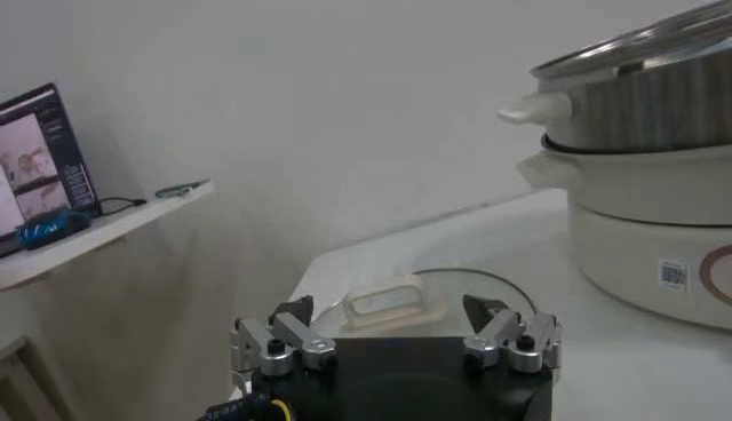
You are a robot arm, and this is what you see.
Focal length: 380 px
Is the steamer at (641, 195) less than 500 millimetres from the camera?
yes
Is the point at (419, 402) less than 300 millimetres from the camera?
yes
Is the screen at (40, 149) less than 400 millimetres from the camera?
no
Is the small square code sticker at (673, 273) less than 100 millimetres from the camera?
no
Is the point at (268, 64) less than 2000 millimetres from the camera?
yes
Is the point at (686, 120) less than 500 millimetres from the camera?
yes
